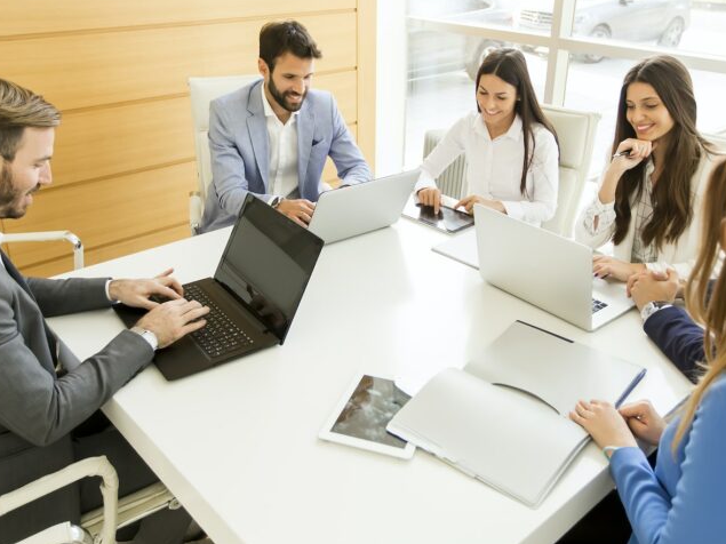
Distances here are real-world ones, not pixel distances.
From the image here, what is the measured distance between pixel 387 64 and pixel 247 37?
3.78ft

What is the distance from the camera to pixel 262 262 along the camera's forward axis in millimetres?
1665

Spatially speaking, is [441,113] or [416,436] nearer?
[416,436]

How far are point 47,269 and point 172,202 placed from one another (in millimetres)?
669

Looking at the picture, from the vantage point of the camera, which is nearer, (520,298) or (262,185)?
(520,298)

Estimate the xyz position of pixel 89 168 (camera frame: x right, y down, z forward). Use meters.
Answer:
(-1.27, -0.48, 3.15)

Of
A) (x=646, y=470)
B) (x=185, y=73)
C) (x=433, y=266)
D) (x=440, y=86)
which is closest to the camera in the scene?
(x=646, y=470)

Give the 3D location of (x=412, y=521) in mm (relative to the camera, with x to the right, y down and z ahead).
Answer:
(80, 399, 1105)

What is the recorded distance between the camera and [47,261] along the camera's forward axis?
3159 millimetres

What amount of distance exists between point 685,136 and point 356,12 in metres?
2.33

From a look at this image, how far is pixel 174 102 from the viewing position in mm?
3323

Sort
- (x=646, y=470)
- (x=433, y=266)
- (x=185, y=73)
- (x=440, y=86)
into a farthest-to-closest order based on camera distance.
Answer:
(x=440, y=86) > (x=185, y=73) > (x=433, y=266) > (x=646, y=470)

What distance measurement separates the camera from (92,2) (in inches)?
115

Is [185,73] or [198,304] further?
[185,73]

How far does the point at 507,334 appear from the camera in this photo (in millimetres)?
1562

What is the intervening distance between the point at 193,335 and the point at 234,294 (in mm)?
193

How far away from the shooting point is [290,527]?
110 centimetres

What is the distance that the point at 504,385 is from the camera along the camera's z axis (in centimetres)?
140

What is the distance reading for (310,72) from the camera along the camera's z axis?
8.33 feet

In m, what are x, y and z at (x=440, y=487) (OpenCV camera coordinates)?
(0.13, 0.37, 1.17)

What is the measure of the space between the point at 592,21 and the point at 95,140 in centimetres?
257

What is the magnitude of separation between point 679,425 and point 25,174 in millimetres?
1360

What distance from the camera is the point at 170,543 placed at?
5.72 feet
